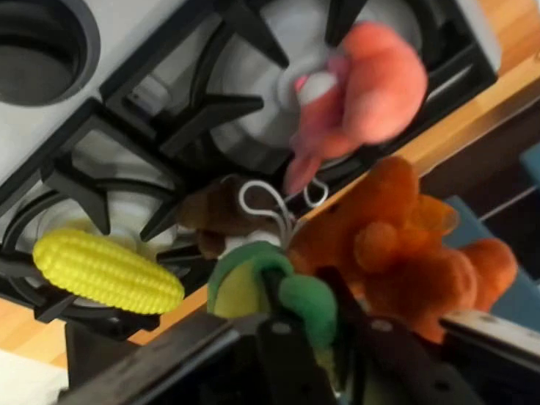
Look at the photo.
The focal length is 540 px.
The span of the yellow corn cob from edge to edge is 0.03 meters.
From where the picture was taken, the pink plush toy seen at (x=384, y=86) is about 0.21 meters away.
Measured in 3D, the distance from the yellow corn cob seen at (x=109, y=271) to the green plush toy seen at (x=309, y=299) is 0.17 meters.
